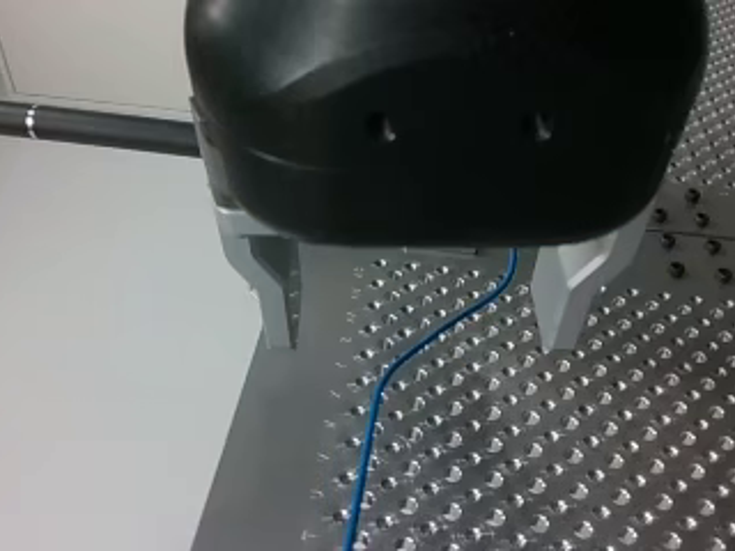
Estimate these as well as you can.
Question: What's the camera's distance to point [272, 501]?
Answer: 31.9 centimeters.

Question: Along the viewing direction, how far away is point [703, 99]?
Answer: 64.7 centimeters.

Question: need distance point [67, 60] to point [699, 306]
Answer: 177.0 centimeters.

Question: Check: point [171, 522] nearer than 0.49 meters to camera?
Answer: No.

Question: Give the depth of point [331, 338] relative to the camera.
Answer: 39.9 centimeters.

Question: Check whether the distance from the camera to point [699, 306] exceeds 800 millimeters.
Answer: No.

